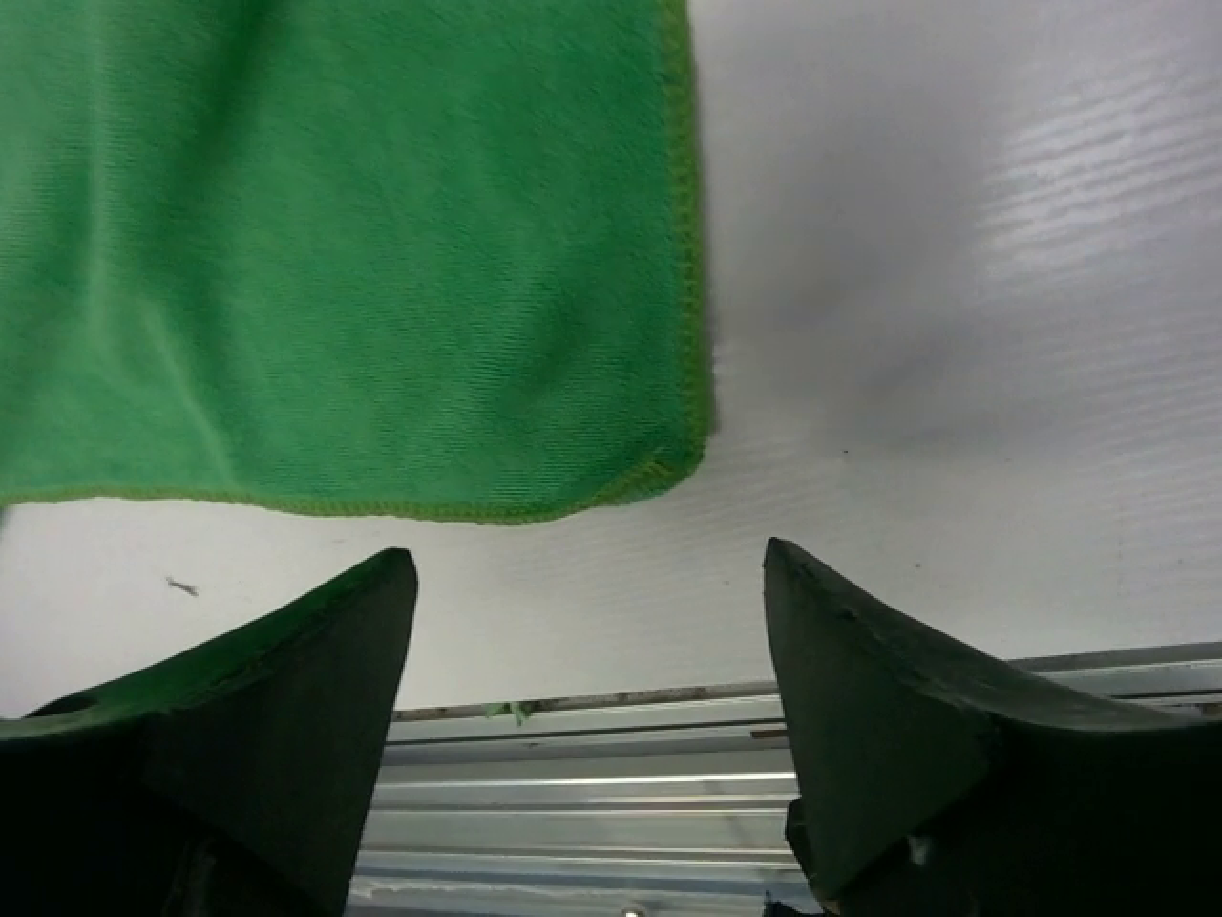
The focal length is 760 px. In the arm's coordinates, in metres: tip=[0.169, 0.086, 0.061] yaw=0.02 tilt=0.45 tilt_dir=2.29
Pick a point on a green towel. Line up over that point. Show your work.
Green towel: pixel (354, 256)
Where the gripper would land: (643, 461)
Offset right in the image ≈ -0.069 m
Offset up in the image ≈ 0.045 m
Image right, in the arm's axes = (cos(yaw), sin(yaw)) = (cos(0.02), sin(0.02)) = (1.000, 0.020)
Image up, in the arm's axes = (-sin(yaw), cos(yaw)) = (-0.020, 1.000)
Move = offset right · image right + offset up · image up = -0.069 · (1.000, 0.020) + 0.045 · (-0.020, 1.000) = (-0.070, 0.044) m
New position = tip + move = (0.169, 0.086) + (-0.070, 0.044) = (0.099, 0.130) m
Length of the move = √((-0.070)² + 0.044²) = 0.083 m
Lined up before moving (within 0.02 m)? 0.083 ≥ 0.02, so no
